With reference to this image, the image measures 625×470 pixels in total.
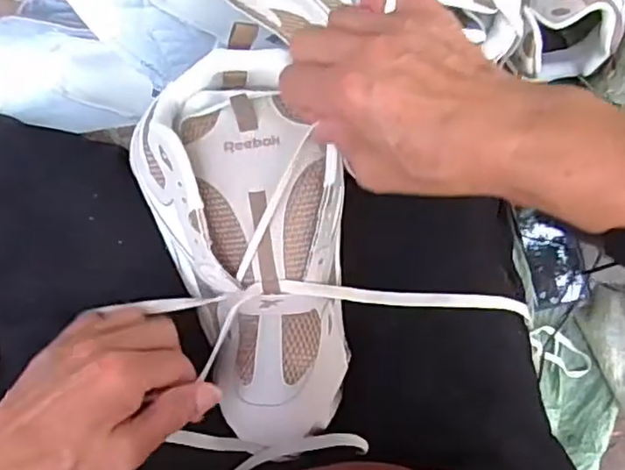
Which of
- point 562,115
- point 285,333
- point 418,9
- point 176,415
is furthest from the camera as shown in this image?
point 285,333

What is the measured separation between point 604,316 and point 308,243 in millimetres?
532

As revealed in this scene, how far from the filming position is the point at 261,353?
38.4cm

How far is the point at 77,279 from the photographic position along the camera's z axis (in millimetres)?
388

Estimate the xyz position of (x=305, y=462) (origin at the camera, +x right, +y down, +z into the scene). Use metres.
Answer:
(-0.005, 0.157, 0.436)

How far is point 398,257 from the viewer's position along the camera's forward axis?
442 mm

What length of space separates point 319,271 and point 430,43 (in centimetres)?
16.0

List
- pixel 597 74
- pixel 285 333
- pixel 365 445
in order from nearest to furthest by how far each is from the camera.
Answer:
1. pixel 285 333
2. pixel 365 445
3. pixel 597 74

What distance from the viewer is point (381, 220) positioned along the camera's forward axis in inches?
17.21

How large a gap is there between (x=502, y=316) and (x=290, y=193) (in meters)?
0.18

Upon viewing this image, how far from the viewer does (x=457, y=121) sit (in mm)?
272

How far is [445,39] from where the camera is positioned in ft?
0.96

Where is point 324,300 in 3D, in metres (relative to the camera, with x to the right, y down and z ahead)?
(0.008, 0.042, 0.404)

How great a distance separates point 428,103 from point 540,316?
59.3 centimetres

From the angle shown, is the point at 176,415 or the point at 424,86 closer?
the point at 424,86

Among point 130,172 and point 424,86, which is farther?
point 130,172

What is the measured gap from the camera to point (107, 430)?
0.30 m

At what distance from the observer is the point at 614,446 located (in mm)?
806

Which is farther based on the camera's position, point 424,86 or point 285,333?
point 285,333

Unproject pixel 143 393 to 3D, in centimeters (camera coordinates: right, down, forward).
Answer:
(-8.9, 8.3, 33.1)

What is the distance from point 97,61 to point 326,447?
0.41m

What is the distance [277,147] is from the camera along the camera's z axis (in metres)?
0.38

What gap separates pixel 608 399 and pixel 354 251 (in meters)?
0.52
